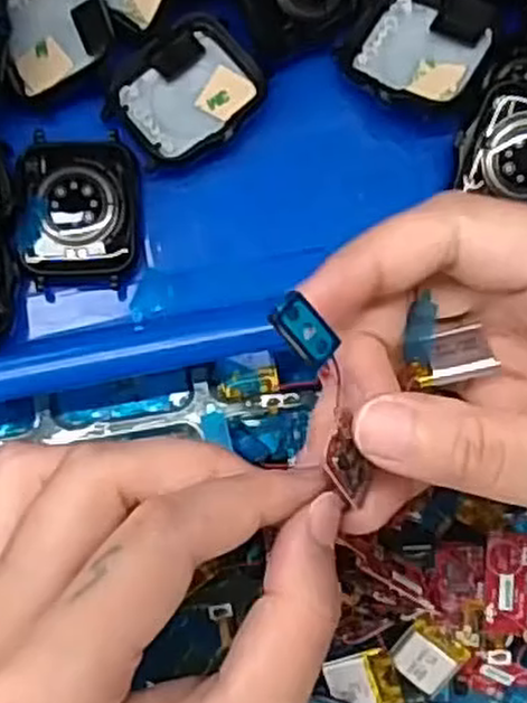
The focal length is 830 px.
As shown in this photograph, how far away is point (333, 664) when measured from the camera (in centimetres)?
24.8

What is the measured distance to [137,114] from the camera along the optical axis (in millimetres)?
259

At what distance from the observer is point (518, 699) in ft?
0.82

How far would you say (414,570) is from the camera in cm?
24.6

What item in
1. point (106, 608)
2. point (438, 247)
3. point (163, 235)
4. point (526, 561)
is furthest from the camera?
point (163, 235)

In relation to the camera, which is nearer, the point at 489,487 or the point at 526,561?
the point at 489,487

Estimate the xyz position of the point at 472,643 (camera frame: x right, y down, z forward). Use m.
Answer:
(0.062, 0.086, 0.240)

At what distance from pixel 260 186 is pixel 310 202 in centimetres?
1.7

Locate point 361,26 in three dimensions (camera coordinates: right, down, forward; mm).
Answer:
(30, -100, 266)

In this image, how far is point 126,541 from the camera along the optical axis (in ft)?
0.52

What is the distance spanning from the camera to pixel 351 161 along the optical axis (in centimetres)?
26.9

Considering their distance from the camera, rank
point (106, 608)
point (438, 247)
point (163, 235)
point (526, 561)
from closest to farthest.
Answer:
1. point (106, 608)
2. point (438, 247)
3. point (526, 561)
4. point (163, 235)

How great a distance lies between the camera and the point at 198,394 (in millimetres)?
254

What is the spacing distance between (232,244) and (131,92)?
0.06 meters

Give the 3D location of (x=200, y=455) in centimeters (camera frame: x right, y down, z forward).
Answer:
(-1.4, 2.3, 18.6)

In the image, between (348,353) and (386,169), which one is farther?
(386,169)

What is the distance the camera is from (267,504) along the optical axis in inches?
6.87

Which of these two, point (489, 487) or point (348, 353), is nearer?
point (489, 487)

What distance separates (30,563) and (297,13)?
176 mm

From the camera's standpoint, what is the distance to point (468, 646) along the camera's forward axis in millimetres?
239

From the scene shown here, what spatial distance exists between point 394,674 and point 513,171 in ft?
0.50

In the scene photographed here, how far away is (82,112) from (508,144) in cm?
12.9

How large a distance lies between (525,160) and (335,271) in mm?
101
